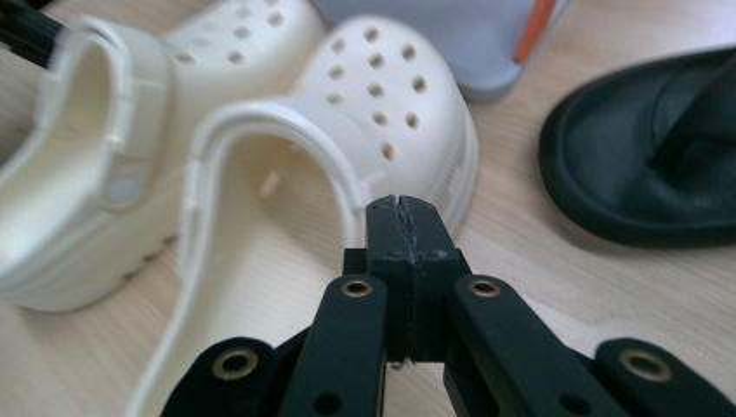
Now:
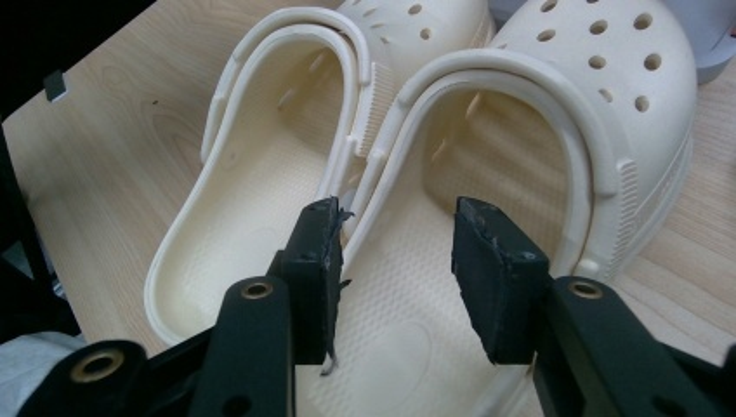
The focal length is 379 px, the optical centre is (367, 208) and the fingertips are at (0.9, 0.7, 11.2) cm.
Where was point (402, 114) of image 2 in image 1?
[200, 167]
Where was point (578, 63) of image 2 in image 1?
[361, 93]
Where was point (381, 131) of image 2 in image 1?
[190, 182]
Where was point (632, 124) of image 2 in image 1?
[404, 140]
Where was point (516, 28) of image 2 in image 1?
[313, 68]
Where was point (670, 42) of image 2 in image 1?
[434, 70]
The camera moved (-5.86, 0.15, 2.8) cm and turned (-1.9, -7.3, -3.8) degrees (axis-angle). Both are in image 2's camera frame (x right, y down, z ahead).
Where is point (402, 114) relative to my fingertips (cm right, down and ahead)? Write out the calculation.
Same point in image 1: (200, 167)
Lens distortion: small
With the camera's turn undone = (200, 167) rotated by (1.9, 7.3, 3.8) degrees = (258, 147)
Parallax in x = 258 - 402 = -144 px
Pixels from centre = 258 - 367 = -109 px
Depth = (focal length · move right - pixels from centre · move ahead) / parallax = (379 · (-5.86) - (-109) · 2.8) / (-144) = (-2220.94 - (-305.2)) / (-144) = -1915.74 / (-144) = 13.3 cm
Right of the camera = (x - centre x) · depth / focal length = (402 - 367) · 13.3 / 379 = 1.2 cm
Down from the camera = (y - centre y) · depth / focal length = (114 - 208) · 13.3 / 379 = -3.3 cm
Offset = (right, down, depth) - fingertips = (1.2, -3.3, 13.3) - (0.9, 0.7, 11.2) = (0.3, -4.0, 2.1) cm
Would the fingertips close on that exact spot? no
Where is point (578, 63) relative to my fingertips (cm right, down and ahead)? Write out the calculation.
Same point in image 1: (361, 93)
Lens distortion: small
With the camera's turn undone = (361, 93) rotated by (1.9, 7.3, 3.8) degrees = (418, 80)
Parallax in x = 418 - 578 = -160 px
Pixels from centre = 418 - 367 = 51 px
Depth = (focal length · move right - pixels from centre · move ahead) / parallax = (379 · (-5.86) - 51 · 2.8) / (-160) = (-2220.94 - 142.8) / (-160) = -2363.74 / (-160) = 14.8 cm
Right of the camera ≈ 8.4 cm
Down from the camera ≈ -5.7 cm
Offset = (right, down, depth) - fingertips = (8.4, -5.7, 14.8) - (0.9, 0.7, 11.2) = (7.5, -6.4, 3.6) cm
Would the fingertips close on that exact spot? no
